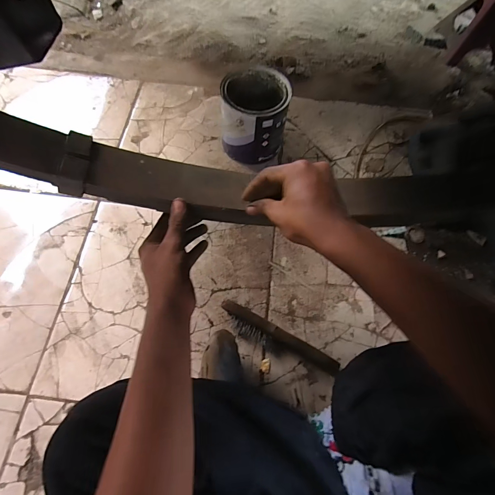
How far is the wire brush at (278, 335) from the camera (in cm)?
59.1
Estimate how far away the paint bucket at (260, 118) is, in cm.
72.8
